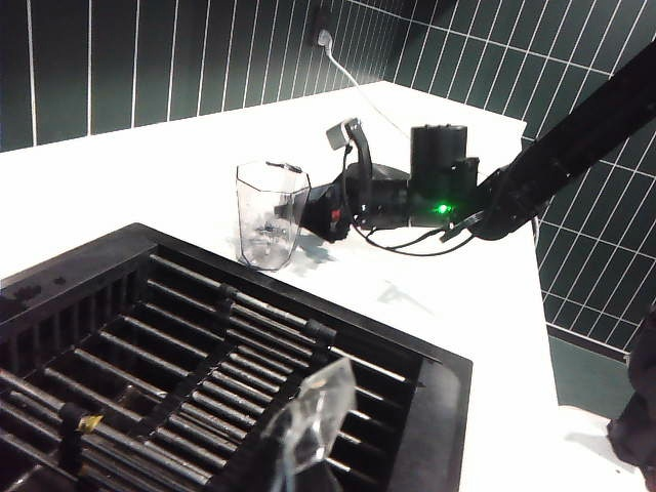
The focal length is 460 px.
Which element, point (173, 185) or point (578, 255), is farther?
point (578, 255)

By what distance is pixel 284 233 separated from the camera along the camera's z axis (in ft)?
1.626

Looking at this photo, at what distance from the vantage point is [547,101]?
1741mm

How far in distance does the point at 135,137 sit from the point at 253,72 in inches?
13.22

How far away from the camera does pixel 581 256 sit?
1826mm

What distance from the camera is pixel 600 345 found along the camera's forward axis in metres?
1.925

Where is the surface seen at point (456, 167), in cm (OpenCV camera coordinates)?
(12.8, -8.5, 49.8)

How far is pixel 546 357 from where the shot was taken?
499 millimetres

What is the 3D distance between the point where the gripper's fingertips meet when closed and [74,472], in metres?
0.309

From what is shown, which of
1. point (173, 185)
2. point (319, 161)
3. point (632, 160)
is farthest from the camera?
point (632, 160)

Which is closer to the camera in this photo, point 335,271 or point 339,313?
point 339,313

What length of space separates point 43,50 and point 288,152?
19.62 inches

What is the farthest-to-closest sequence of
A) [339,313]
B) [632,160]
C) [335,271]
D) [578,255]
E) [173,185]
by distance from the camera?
1. [578,255]
2. [632,160]
3. [173,185]
4. [335,271]
5. [339,313]

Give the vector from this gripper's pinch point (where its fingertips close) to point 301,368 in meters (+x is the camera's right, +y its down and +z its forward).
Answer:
(-0.026, 0.084, 0.373)

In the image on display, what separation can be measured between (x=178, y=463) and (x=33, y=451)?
11.8 centimetres

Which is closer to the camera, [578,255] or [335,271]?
[335,271]

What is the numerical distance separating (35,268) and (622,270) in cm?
194.2

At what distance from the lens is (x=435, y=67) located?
1.829 meters

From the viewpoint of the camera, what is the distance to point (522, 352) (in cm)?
49.7

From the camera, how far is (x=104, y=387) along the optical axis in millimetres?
418

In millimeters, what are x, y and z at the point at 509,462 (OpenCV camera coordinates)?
(135, 168, 365)

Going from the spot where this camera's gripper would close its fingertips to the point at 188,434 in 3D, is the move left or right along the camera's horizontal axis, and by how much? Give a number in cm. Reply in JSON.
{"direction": "left", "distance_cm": 11.4}

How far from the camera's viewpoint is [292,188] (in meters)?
0.519

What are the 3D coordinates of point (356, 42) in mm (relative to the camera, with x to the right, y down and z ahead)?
(58, -612, 1397)

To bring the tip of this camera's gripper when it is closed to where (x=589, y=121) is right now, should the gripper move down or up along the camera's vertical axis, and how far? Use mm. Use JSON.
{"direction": "up", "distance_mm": 149}

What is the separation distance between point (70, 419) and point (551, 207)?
1.825m

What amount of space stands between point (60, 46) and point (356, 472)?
0.522 meters
